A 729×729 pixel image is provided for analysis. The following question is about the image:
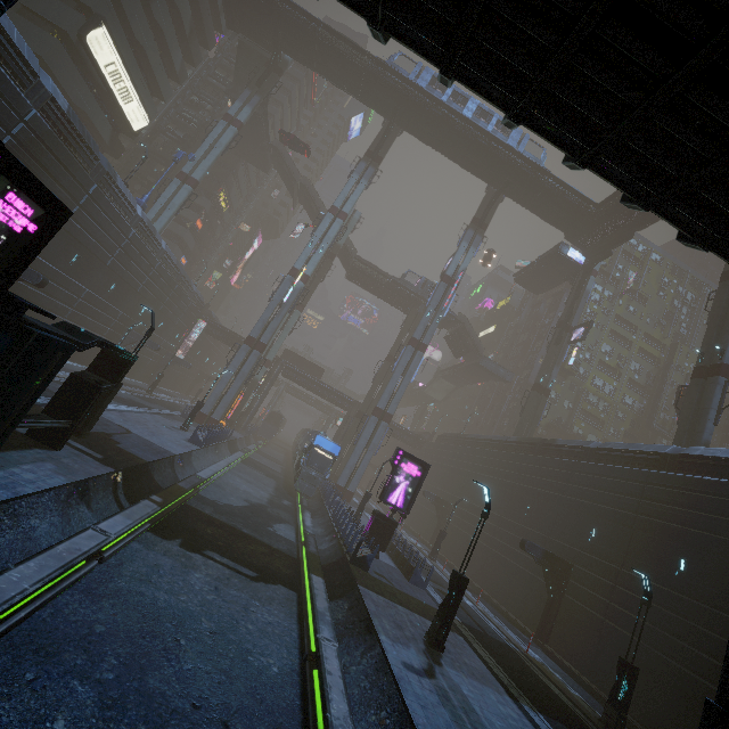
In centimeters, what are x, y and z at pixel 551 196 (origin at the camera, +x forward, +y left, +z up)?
(4272, -2196, 1969)

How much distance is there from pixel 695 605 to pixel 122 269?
43.3 m

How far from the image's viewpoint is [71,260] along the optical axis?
1024 inches

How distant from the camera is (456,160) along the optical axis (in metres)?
44.6

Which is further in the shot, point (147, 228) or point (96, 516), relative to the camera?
point (147, 228)

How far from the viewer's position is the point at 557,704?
13.4 meters

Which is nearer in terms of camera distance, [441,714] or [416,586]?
[441,714]

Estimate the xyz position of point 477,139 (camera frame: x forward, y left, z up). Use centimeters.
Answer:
(4084, -1270, 2521)

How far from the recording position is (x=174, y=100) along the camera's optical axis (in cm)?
5328

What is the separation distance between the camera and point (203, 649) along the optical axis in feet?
27.5

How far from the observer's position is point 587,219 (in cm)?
4316

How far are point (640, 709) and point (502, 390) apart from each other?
5218 cm

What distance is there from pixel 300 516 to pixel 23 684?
66.0ft

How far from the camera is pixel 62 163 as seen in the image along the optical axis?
70.2 feet

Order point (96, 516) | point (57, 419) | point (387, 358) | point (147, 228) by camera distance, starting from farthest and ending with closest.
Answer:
1. point (387, 358)
2. point (147, 228)
3. point (57, 419)
4. point (96, 516)

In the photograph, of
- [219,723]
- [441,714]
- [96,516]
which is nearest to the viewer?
[219,723]

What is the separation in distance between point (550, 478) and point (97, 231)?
129ft

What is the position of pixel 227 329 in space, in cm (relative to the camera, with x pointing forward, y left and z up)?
(5625, 2118, 536)

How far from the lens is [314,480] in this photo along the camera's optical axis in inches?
1237

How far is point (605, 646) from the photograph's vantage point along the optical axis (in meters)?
19.4

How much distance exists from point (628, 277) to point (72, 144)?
75.8 metres

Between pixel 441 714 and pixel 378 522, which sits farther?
pixel 378 522

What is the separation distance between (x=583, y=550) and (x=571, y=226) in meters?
37.9
